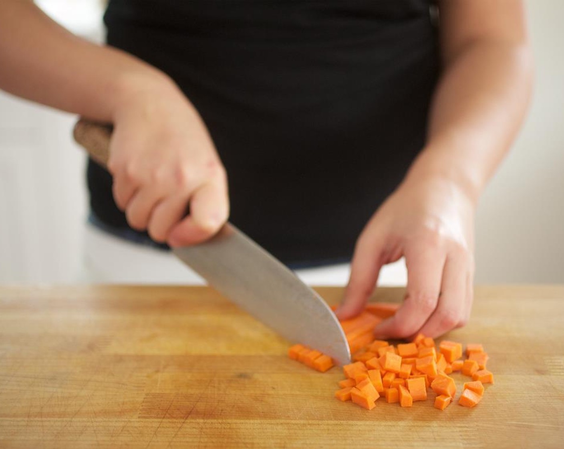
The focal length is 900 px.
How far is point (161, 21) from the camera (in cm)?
84.5
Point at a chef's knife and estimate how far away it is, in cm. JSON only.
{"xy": [247, 275], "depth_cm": 75.5}
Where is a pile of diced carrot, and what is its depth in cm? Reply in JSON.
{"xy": [399, 366], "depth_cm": 68.7}
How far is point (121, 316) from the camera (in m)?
0.793
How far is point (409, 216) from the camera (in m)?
0.739
